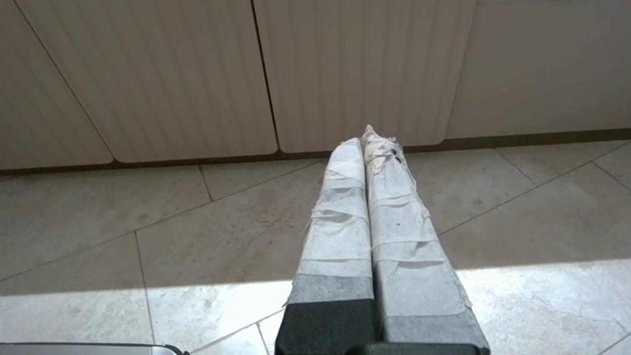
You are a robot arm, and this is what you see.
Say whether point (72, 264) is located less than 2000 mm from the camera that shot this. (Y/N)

Y

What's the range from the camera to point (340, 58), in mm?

786 mm

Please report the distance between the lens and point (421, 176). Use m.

0.957 m

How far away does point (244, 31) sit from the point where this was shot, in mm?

739 mm

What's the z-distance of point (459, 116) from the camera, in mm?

919 mm

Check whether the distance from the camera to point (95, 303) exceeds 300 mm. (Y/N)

Y

